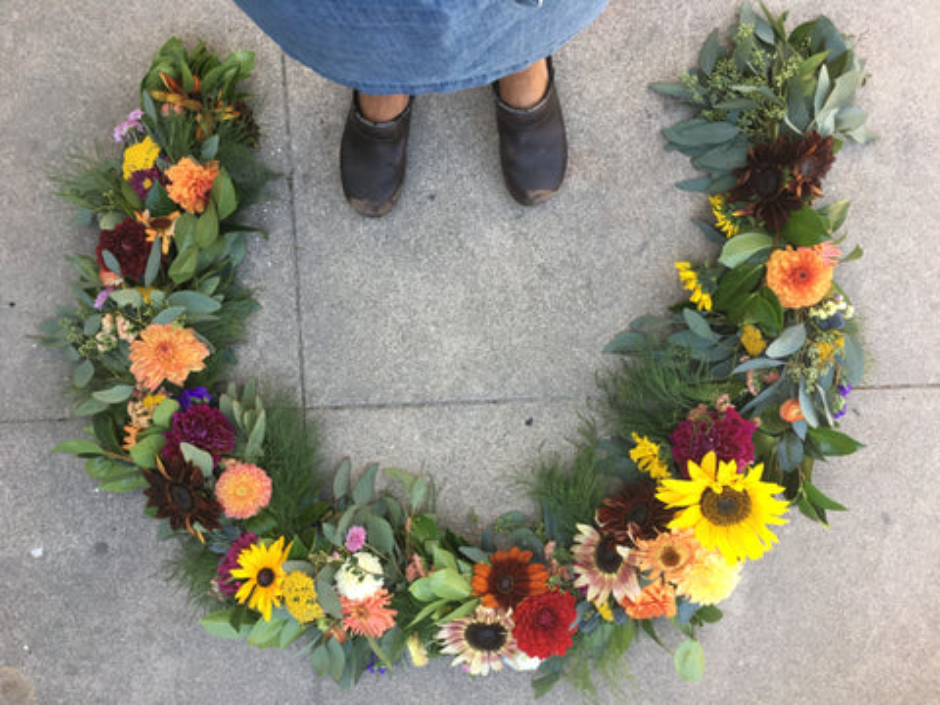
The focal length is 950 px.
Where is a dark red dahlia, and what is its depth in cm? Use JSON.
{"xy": [713, 437], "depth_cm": 144.4}
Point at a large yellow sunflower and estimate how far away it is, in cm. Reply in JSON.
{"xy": [725, 508], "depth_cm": 141.9}
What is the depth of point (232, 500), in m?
1.475
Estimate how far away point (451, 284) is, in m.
1.621
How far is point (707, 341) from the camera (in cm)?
152.5
